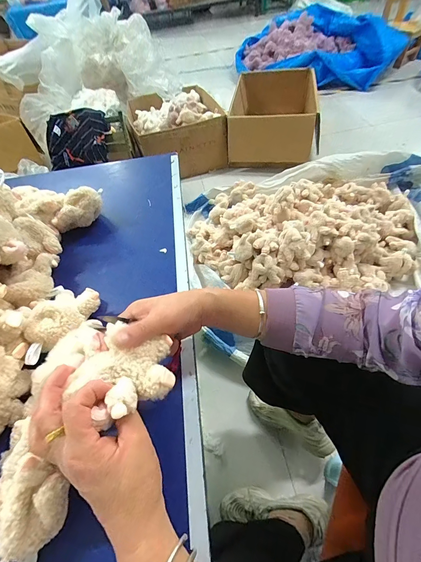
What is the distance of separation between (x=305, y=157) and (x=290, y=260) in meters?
1.237

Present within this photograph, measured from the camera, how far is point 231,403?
0.849 meters

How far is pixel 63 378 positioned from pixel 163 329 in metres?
0.107

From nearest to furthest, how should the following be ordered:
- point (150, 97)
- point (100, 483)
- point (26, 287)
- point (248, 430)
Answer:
point (100, 483) → point (26, 287) → point (248, 430) → point (150, 97)

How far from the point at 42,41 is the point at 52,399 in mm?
1968

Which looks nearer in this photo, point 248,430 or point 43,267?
point 43,267

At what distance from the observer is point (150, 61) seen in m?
1.534

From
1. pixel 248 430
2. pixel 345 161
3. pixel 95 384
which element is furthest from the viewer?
pixel 345 161

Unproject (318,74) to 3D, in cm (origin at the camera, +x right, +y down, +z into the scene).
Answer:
(71.3, -136.6, 181.3)

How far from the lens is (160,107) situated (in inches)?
64.22

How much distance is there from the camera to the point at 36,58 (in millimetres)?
1528

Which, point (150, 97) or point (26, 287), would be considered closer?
point (26, 287)

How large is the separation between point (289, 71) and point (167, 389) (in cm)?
211.5

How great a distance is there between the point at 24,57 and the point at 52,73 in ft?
0.453

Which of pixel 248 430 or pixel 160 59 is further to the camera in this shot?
pixel 160 59

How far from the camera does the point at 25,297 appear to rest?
0.420 m

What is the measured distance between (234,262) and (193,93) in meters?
1.161

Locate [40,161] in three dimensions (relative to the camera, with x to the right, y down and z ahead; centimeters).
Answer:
(-101.5, -71.3, 163.8)

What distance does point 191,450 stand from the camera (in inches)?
12.63

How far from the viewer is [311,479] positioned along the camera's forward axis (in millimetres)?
720

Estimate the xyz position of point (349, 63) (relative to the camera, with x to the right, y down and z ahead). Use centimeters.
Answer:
(98.8, -155.0, 195.1)

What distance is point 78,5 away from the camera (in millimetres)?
1565

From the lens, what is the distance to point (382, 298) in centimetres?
34.7
